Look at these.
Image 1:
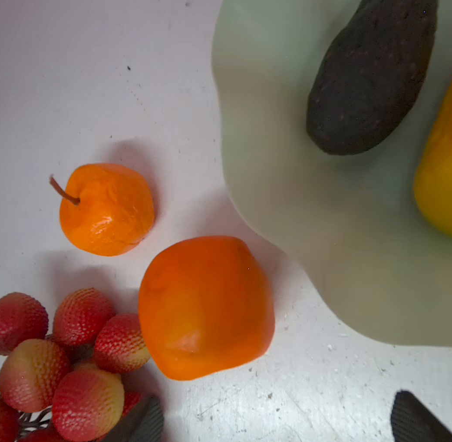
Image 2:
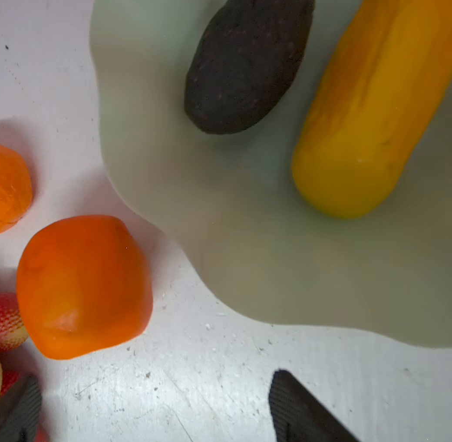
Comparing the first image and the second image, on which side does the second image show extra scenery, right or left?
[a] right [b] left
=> [a] right
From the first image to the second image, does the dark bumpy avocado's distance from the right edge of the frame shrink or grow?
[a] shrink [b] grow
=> [b] grow
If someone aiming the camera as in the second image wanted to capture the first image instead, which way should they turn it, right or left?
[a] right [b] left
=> [b] left
